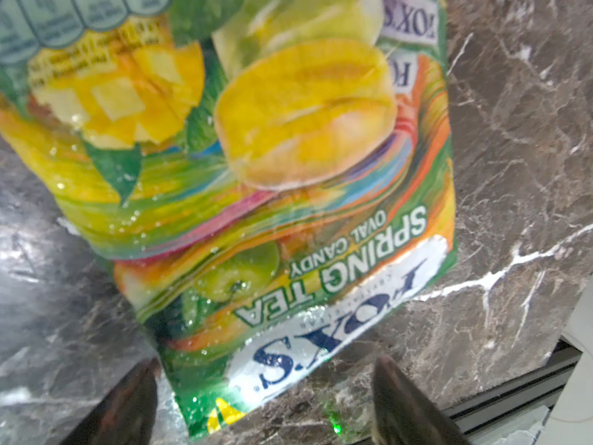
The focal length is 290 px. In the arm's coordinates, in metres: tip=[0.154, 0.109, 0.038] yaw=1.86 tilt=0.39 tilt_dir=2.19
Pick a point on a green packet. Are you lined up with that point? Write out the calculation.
Green packet: pixel (217, 96)
Going straight down, the gripper lands at: (261, 375)
Error right in the picture ~ -0.011 m
Error up in the picture ~ 0.079 m
Picture right, in the arm's axes = (cos(yaw), sin(yaw)) = (cos(1.86), sin(1.86)) = (-0.285, 0.958)
Picture up, in the arm's axes = (-sin(yaw), cos(yaw)) = (-0.958, -0.285)
Move = error right * picture right + error up * picture up = -0.011 * (-0.285, 0.958) + 0.079 * (-0.958, -0.285) = (-0.073, -0.033) m
New position = tip + move = (0.154, 0.109) + (-0.073, -0.033) = (0.081, 0.076) m
Distance to move = sqrt((-0.073)**2 + (-0.033)**2) = 0.080 m
Lined up (within 0.02 m)? 0.080 >= 0.02, so no
